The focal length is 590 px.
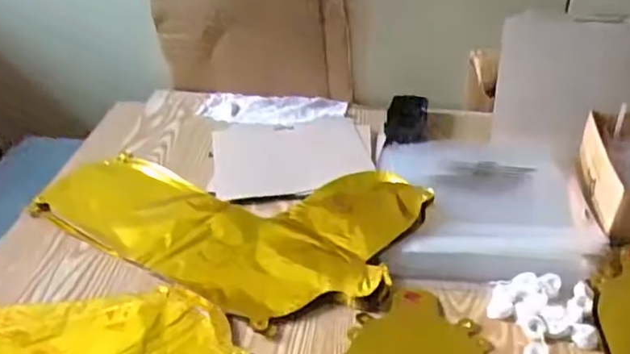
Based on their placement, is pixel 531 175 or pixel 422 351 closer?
pixel 422 351

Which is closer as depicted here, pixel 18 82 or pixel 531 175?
pixel 531 175

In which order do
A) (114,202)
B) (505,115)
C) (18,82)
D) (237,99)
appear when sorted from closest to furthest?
1. (114,202)
2. (505,115)
3. (237,99)
4. (18,82)

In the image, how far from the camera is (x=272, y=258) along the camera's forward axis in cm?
60.0

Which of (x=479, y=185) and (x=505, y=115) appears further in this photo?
(x=505, y=115)

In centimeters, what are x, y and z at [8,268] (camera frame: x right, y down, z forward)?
(-31.0, 9.2, 60.9)

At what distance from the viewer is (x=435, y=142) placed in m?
0.83

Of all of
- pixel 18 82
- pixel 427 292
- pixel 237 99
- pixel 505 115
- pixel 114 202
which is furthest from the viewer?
pixel 18 82

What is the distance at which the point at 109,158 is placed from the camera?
0.78 meters

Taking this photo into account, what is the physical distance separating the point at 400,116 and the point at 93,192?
1.388ft

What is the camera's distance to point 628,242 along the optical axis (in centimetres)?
59.6

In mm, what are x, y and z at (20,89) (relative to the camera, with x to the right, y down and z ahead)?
(-557, -164, 1149)

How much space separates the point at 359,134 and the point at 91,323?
0.43 m

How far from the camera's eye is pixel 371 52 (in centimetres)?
91.8

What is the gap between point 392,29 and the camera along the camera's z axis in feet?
3.04

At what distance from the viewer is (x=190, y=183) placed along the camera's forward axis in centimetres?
72.0

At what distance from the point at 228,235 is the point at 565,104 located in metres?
0.51

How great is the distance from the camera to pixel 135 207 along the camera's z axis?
669 mm

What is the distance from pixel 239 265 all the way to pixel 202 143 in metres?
0.28

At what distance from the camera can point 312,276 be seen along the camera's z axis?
0.57 metres

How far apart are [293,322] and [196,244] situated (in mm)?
153

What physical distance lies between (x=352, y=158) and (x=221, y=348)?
0.34 metres

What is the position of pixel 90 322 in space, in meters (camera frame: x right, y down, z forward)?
(-0.199, 0.129, 0.532)
